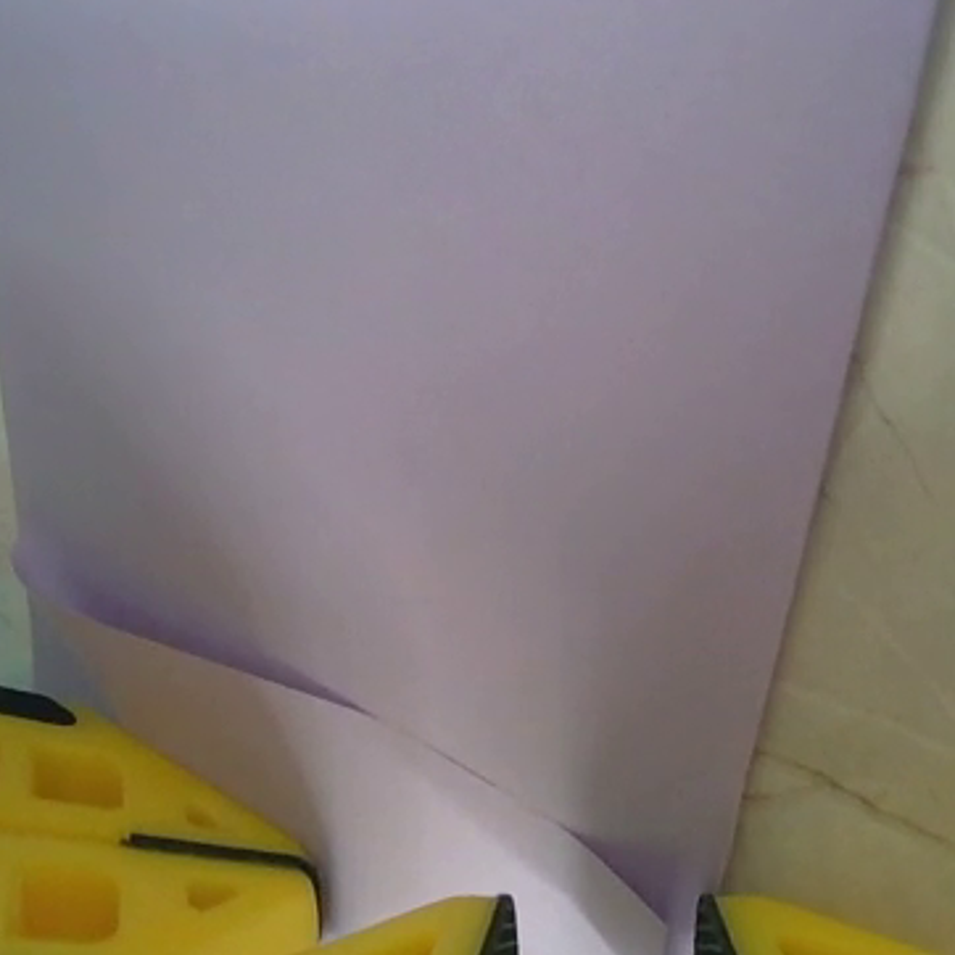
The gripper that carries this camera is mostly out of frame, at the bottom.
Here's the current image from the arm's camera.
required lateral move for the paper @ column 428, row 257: Left
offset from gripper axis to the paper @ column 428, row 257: Left: 1.5 cm; up: 5.7 cm
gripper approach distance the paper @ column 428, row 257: 2.0 cm
